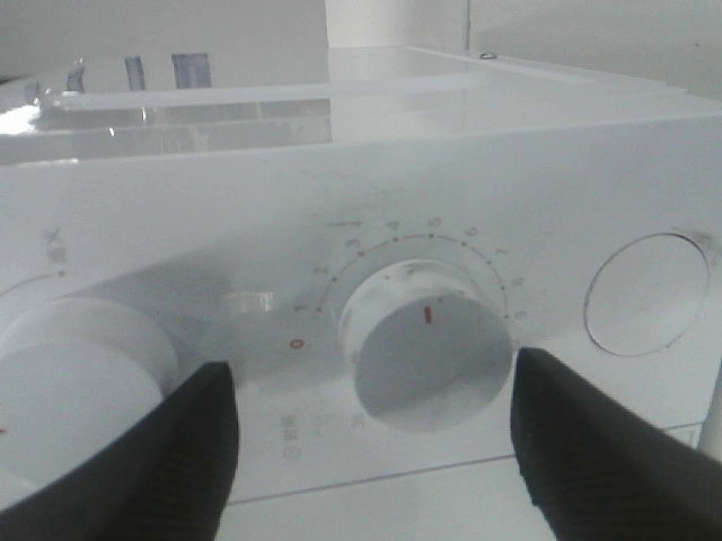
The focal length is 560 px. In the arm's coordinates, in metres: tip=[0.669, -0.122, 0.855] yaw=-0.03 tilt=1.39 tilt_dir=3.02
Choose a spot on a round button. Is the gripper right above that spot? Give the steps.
Round button: at (648, 294)
Spot straight below the gripper: (361, 395)
Offset right in the picture ~ -0.013 m, after correcting for the viewing angle (in raw pixels, the point is right of the landing spot)
Offset up in the picture ~ 0.013 m
Picture right, in the arm's axes = (cos(yaw), sin(yaw)) = (cos(-0.03), sin(-0.03)) = (1.000, -0.030)
Picture up, in the arm's axes = (-sin(yaw), cos(yaw)) = (0.030, 1.000)
Move = offset right * picture right + offset up * picture up = -0.013 * (1.000, -0.030) + 0.013 * (0.030, 1.000) = (-0.013, 0.013) m
Target = tip + move = (0.669, -0.122) + (-0.013, 0.013) = (0.656, -0.109) m
Length of the move = sqrt((-0.013)**2 + 0.013**2) = 0.018 m
Lined up (within 0.02 m)? 0.018 < 0.02, so yes
